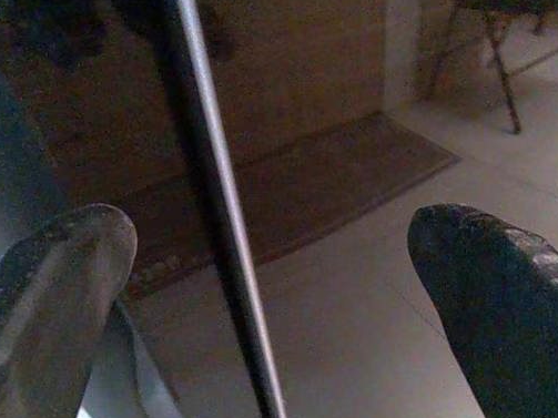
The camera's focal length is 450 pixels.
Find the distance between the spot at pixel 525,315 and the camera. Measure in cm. 6.7
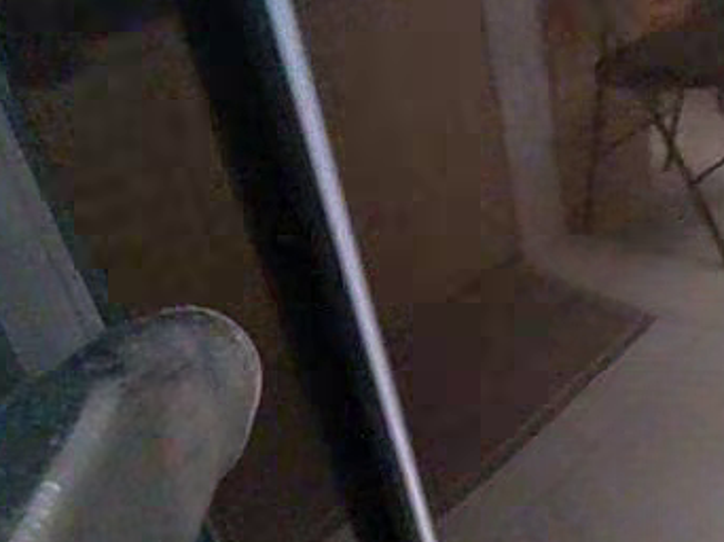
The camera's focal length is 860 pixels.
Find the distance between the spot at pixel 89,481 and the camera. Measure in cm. 6.7
